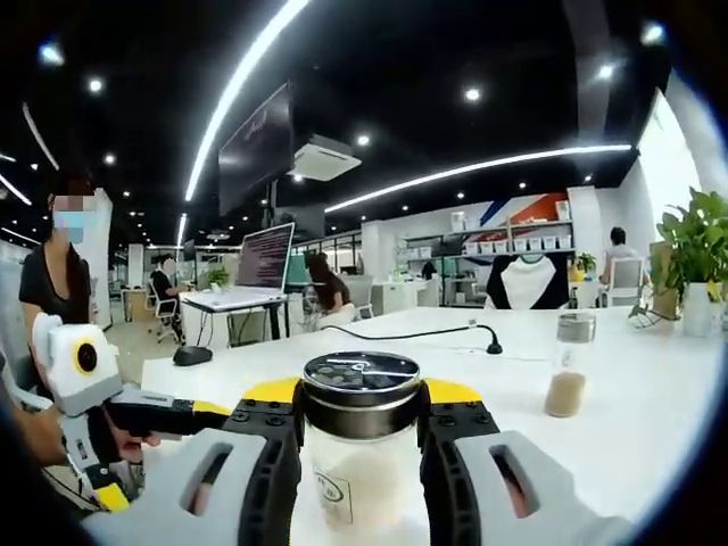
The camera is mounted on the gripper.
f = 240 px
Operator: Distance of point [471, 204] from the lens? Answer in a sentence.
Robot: The camera sees point [471, 204] at a depth of 501.5 cm.
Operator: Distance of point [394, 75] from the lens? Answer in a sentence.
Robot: The camera sees point [394, 75] at a depth of 183.7 cm.
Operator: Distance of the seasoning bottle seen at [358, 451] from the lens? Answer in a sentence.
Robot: The camera sees the seasoning bottle seen at [358, 451] at a depth of 8.2 cm.
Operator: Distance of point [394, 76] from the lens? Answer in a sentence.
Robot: The camera sees point [394, 76] at a depth of 185.0 cm.
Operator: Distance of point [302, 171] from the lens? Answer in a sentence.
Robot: The camera sees point [302, 171] at a depth of 323.9 cm.
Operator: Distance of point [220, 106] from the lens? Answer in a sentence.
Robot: The camera sees point [220, 106] at a depth of 152.5 cm.
